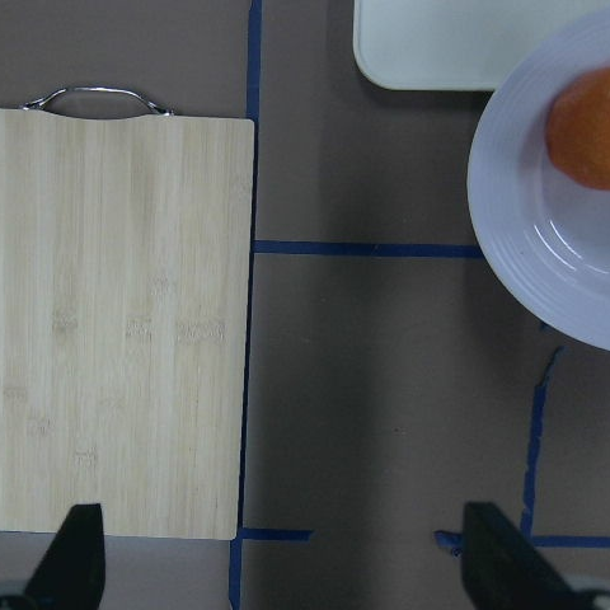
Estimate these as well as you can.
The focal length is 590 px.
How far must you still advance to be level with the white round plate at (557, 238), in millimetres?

The white round plate at (557, 238) is 271 millimeters ahead.

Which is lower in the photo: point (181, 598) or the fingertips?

In the photo, point (181, 598) appears lower than the fingertips.

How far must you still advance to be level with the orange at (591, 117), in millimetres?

The orange at (591, 117) is 219 millimeters ahead.

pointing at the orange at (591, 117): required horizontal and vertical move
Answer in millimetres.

210 millimeters right and 153 millimeters up, roughly.

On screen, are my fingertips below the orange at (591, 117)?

Yes.

